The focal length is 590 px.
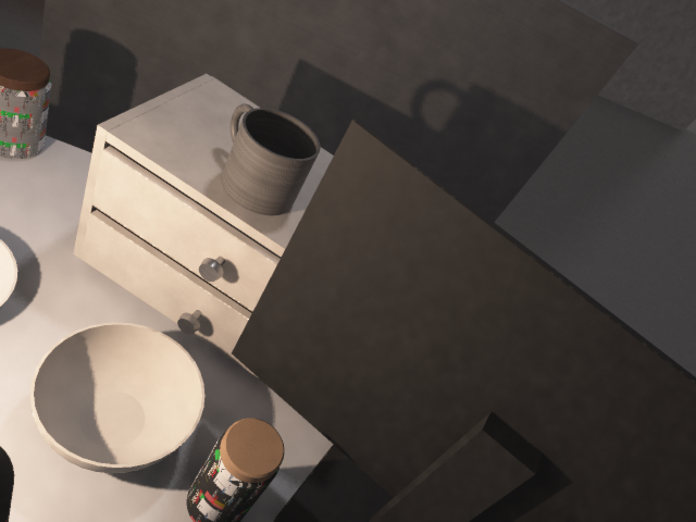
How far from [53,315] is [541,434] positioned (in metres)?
0.566

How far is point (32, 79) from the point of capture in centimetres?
78.2

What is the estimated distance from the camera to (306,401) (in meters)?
0.636

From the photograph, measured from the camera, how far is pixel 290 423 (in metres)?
0.750

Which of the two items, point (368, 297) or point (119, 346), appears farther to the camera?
point (119, 346)

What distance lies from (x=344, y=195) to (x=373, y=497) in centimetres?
40.9

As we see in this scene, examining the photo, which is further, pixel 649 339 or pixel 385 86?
pixel 649 339

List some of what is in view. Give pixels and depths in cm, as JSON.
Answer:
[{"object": "mug", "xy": [262, 169], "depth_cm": 62.6}, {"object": "jar", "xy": [236, 472], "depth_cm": 53.6}, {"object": "bowl", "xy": [116, 397], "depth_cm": 67.1}]

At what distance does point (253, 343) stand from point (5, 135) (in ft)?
1.603

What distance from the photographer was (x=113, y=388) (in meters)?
0.676

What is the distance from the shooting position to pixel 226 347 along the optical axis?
75.0 centimetres

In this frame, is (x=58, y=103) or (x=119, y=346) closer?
(x=119, y=346)

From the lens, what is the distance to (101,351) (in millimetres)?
671

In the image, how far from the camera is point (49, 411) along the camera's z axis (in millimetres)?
609

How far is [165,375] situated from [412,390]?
30.7 centimetres

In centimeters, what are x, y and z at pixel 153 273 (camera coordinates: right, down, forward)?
(-24.0, 1.5, 72.8)

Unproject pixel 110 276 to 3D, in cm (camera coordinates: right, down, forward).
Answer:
(-30.8, 2.0, 76.2)

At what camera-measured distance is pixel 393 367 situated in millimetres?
552
